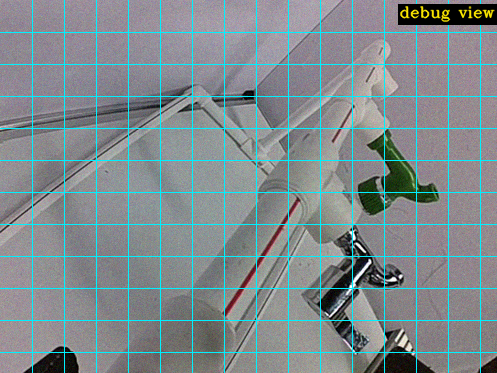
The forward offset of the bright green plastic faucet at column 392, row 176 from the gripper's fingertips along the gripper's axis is 24.3 centimetres.
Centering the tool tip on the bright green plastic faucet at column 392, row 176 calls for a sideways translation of 15.9 centimetres right.
